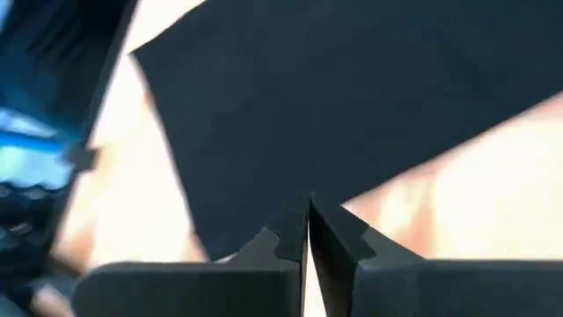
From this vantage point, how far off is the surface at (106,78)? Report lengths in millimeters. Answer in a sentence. The depth of the surface at (106,78) is 339 mm.
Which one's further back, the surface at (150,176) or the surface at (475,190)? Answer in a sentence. Of the surface at (150,176) and the surface at (475,190), the one sitting further away is the surface at (150,176).
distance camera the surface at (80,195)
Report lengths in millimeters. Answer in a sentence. The z-distance from the camera to the surface at (80,195) is 324 mm.
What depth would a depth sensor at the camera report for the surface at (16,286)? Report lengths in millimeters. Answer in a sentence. The surface at (16,286) is at a depth of 294 mm.
